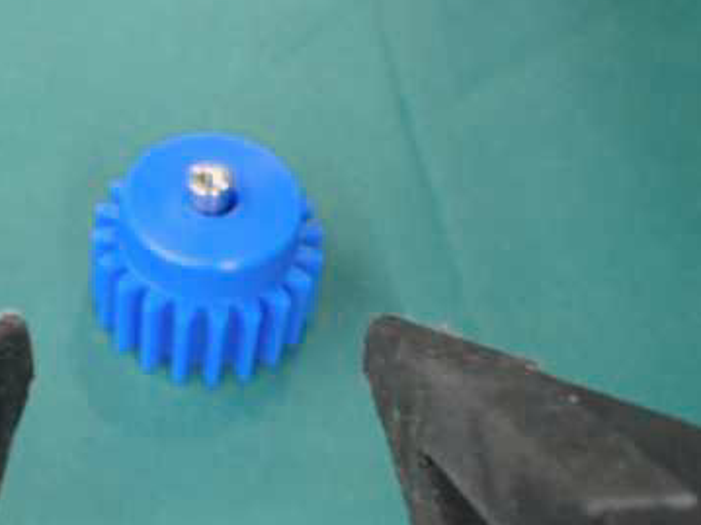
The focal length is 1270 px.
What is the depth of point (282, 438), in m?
0.352
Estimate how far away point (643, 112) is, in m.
0.444
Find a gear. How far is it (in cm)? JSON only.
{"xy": [206, 241], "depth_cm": 33.5}
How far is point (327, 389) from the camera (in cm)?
36.3
